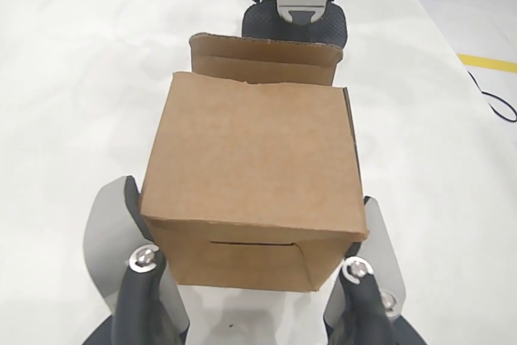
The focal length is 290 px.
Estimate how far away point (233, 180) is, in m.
0.10
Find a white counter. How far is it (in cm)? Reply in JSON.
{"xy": [9, 117], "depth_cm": 20.6}
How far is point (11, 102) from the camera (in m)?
0.21
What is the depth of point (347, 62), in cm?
30.0
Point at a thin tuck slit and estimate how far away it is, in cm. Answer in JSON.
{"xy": [248, 244], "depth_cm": 10.2}
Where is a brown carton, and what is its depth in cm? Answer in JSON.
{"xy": [254, 159], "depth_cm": 10.4}
